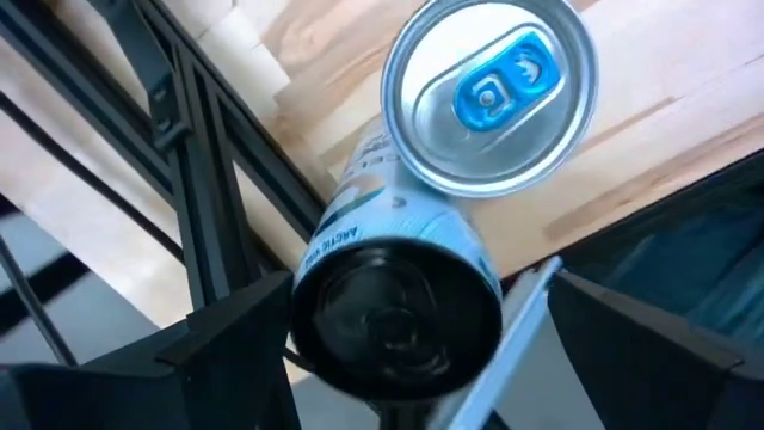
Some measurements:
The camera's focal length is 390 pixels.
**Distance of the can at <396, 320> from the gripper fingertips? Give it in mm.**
Approximately 15 mm.

